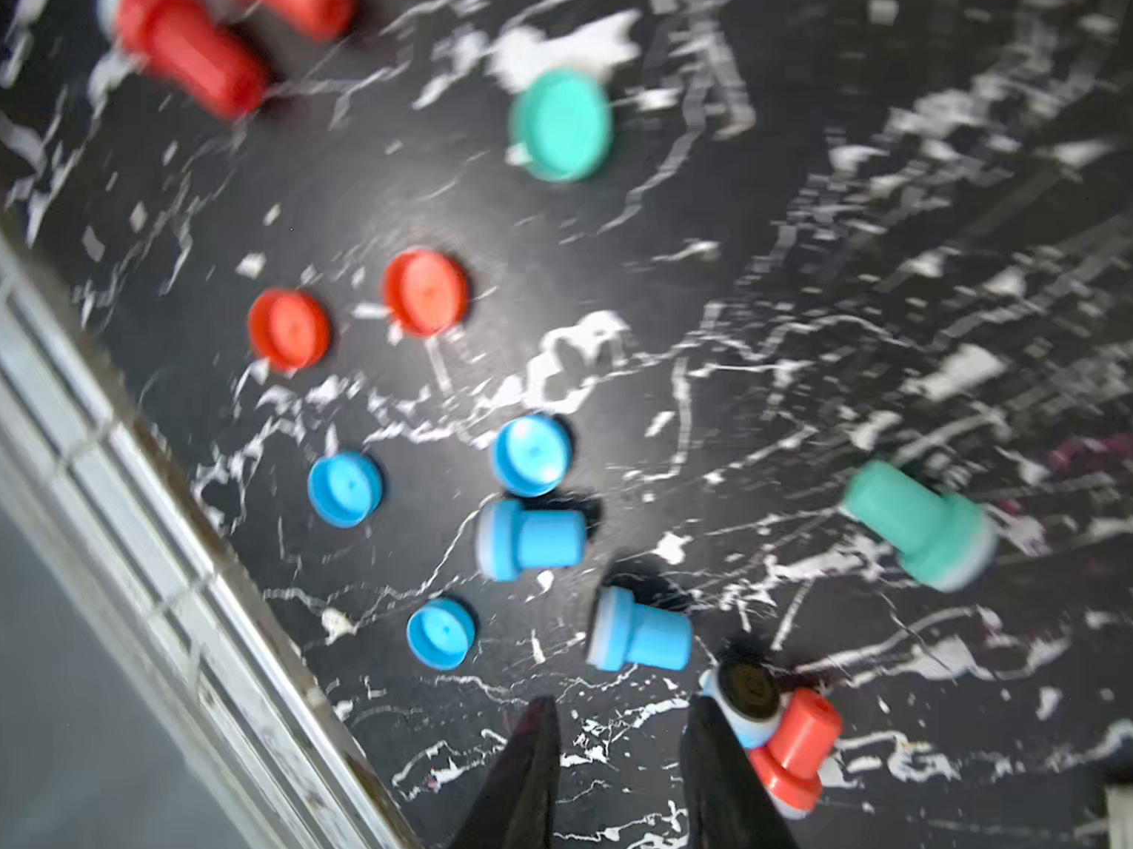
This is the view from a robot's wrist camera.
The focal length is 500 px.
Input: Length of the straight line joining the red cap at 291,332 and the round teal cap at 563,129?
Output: 120 mm
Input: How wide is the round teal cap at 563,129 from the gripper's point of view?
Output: 29 mm
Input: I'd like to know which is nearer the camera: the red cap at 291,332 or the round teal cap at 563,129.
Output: the round teal cap
